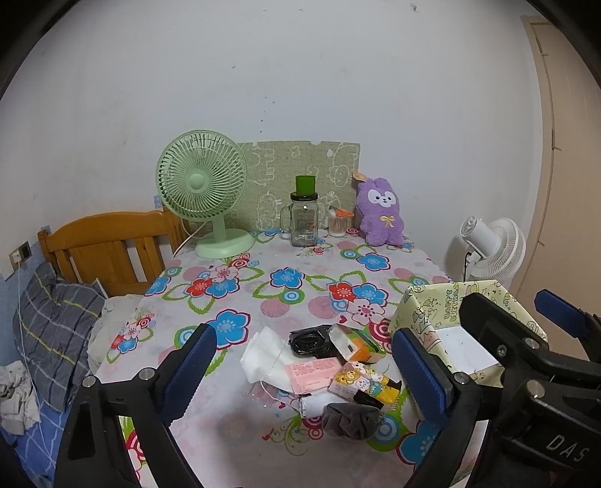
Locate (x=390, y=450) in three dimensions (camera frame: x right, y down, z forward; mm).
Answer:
(96, 207, 178)

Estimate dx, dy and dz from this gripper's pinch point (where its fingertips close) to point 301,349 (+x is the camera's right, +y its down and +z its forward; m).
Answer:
(-0.002, 0.069, 0.132)

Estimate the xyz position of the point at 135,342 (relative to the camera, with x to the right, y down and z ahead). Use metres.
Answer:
(-0.288, 0.138, 0.303)

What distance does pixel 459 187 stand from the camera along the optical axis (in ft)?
2.351

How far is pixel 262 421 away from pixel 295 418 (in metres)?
0.038

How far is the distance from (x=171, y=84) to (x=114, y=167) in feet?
1.154

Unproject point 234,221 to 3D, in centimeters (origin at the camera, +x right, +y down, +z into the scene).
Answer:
(-22.1, -13.2, 72.1)

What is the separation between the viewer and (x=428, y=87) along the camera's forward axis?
0.535 metres

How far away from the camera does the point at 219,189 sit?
1.493 feet

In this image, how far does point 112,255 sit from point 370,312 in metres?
0.922

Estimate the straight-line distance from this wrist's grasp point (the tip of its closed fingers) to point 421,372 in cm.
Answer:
7.3

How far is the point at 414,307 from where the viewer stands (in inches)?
10.00

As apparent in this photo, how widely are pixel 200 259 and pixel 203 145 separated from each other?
292 mm

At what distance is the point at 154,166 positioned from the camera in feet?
1.953

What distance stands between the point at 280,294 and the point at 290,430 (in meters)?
0.265

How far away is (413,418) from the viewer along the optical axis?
0.688 ft

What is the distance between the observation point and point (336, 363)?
0.908ft

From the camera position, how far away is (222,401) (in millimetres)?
238

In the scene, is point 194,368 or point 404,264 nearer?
point 194,368

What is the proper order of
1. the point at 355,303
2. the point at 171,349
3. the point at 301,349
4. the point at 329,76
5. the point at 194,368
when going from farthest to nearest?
1. the point at 329,76
2. the point at 355,303
3. the point at 171,349
4. the point at 301,349
5. the point at 194,368

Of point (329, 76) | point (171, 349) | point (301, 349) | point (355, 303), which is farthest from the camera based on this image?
point (329, 76)

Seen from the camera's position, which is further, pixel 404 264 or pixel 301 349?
pixel 404 264

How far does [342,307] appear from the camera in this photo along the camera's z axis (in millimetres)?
406

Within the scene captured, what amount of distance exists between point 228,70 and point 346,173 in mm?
502

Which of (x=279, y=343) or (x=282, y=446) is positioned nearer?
(x=282, y=446)

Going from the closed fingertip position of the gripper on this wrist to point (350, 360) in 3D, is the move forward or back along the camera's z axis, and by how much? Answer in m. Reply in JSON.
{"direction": "forward", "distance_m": 0.125}

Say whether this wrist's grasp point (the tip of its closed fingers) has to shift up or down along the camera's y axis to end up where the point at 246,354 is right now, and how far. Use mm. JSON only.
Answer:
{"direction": "down", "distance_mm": 74}
